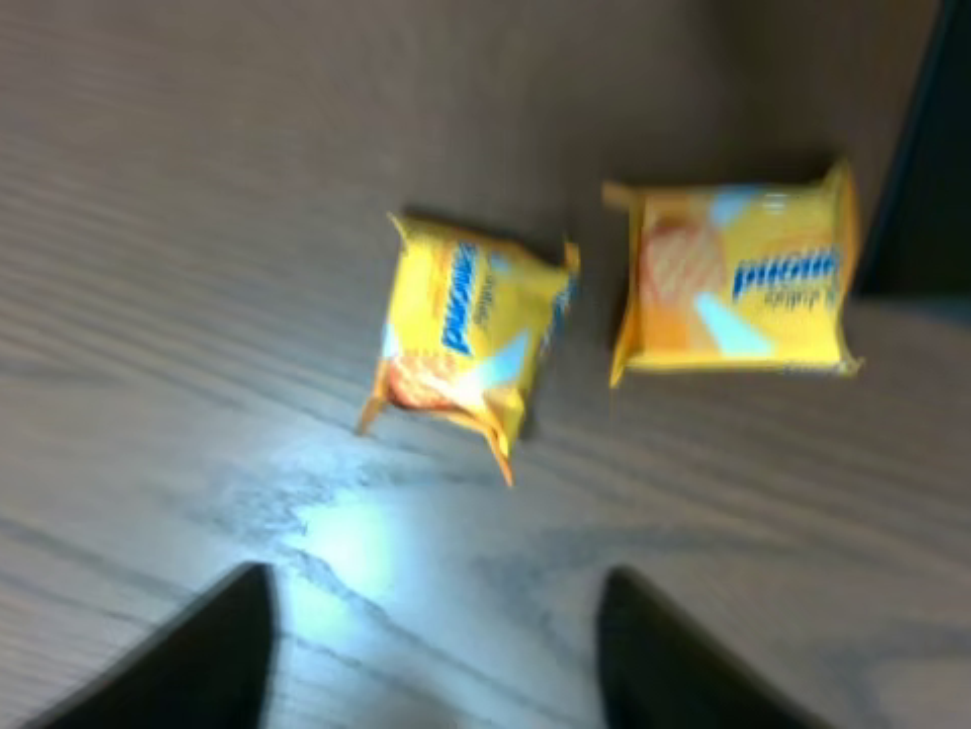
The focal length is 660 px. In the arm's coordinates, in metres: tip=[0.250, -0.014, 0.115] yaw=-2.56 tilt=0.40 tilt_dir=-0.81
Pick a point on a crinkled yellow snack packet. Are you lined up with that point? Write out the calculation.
Crinkled yellow snack packet: at (478, 294)
Going straight down, the gripper lands at: (459, 442)
Gap right in the picture ≈ 0.005 m
Gap up in the picture ≈ 0.048 m
Picture right, in the arm's axes = (cos(yaw), sin(yaw)) = (cos(-2.56), sin(-2.56)) = (-0.836, -0.549)
Picture up, in the arm's axes = (-sin(yaw), cos(yaw)) = (0.549, -0.836)
Move = gap right * picture right + gap up * picture up = 0.005 * (-0.836, -0.549) + 0.048 * (0.549, -0.836) = (0.022, -0.043) m
New position = tip + move = (0.250, -0.014) + (0.022, -0.043) = (0.272, -0.057) m
Length of the move = sqrt(0.022^2 + (-0.043)^2) = 0.048 m
Lined up (within 0.02 m)? 0.048 >= 0.02, so no
